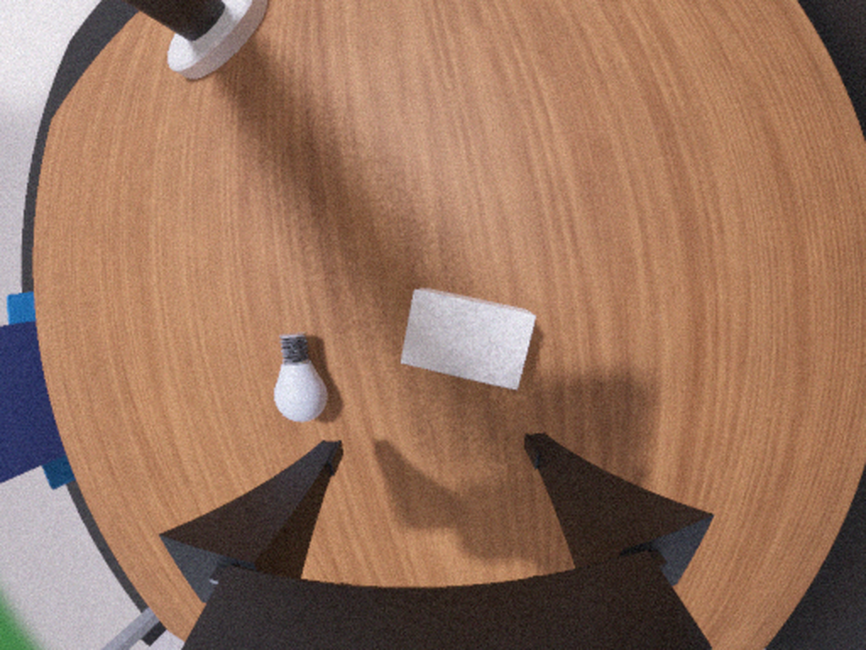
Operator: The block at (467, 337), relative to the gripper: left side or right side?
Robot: right
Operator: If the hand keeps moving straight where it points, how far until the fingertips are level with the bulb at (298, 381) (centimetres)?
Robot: 1.8
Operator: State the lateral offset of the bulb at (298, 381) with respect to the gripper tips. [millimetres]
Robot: 61 to the left
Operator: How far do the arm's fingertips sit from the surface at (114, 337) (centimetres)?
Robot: 29.2
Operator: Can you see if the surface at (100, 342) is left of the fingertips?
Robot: yep
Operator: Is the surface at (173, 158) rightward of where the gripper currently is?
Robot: nope
